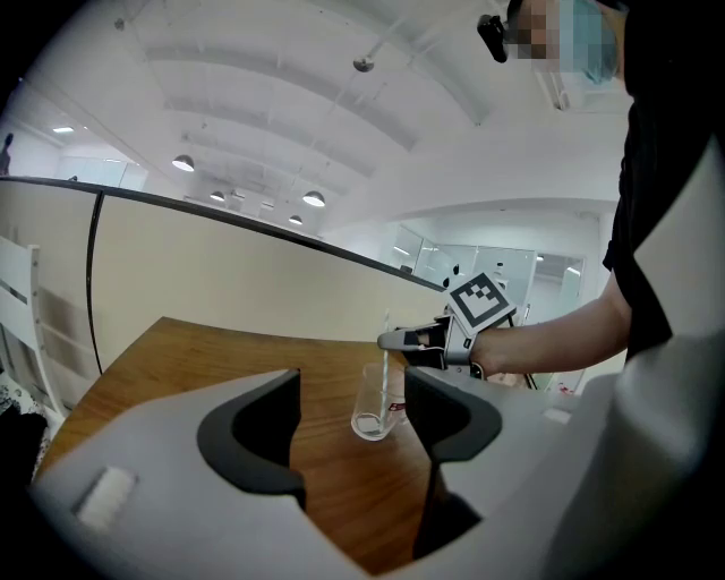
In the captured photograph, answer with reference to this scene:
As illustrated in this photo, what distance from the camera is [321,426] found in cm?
20.9

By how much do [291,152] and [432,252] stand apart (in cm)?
452.4

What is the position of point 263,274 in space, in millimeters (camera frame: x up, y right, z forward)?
(33, -244, 397)

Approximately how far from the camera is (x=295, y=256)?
16.84 inches

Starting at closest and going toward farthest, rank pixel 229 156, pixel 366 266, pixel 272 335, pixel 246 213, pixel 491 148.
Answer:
pixel 272 335
pixel 366 266
pixel 491 148
pixel 229 156
pixel 246 213

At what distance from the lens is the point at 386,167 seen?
11.341 ft

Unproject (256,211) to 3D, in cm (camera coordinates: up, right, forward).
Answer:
(237.8, -322.2, 457.5)

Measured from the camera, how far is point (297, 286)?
44.6cm

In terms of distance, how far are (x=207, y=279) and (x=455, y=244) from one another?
481.0 cm

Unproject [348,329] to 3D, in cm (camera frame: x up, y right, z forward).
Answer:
(-13.8, -4.0, 55.7)

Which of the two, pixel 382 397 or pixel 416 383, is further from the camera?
pixel 382 397

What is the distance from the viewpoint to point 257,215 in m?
4.630

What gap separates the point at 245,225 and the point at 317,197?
372.7 cm

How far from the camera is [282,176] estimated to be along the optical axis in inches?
156.91

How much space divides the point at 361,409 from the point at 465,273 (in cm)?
445.8

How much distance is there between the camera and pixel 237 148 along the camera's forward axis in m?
2.892

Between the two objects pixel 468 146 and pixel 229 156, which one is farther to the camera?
pixel 229 156

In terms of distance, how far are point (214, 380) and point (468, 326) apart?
377mm

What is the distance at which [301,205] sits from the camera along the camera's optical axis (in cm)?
521.0

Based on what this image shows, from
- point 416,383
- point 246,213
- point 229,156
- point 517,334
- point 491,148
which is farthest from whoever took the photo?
point 246,213

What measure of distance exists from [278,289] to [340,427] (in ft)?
1.139

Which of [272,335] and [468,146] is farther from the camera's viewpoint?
[468,146]

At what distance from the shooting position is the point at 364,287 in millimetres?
554
